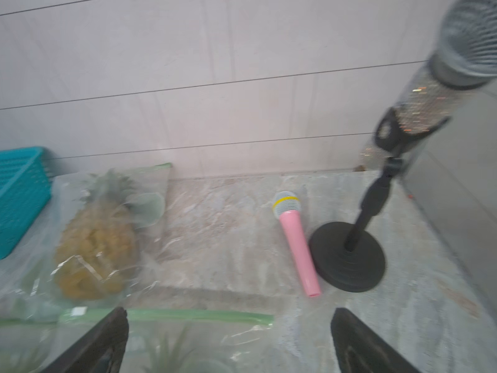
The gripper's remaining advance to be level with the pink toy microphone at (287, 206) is 0.271 m.
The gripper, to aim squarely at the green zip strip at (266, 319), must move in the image down.
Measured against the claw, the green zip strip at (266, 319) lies right.
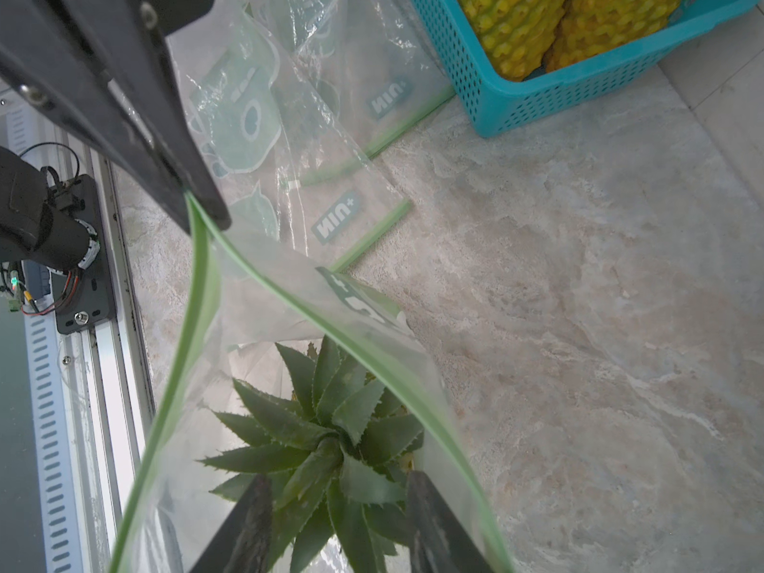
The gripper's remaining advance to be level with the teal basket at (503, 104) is 0.315 m.
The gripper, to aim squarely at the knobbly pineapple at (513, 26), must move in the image up.
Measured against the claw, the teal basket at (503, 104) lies right.
